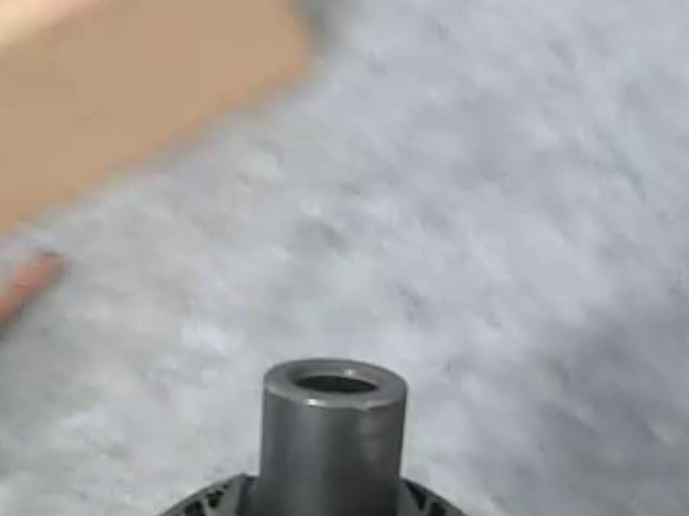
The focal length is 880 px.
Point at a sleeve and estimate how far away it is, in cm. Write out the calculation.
Pixel: (333, 454)
Edge pixels: (254, 502), (396, 510)
Span in pixels = √((396 − 254)² + (510 − 502)²) = 142 px
Actual span ≈ 2.0 cm
Distance = focal length × actual span ÷ span in pixels = 880 × 2.0 ÷ 142 = 12.4 cm
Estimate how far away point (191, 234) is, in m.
0.293
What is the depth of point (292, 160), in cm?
29.6
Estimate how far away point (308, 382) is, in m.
0.130
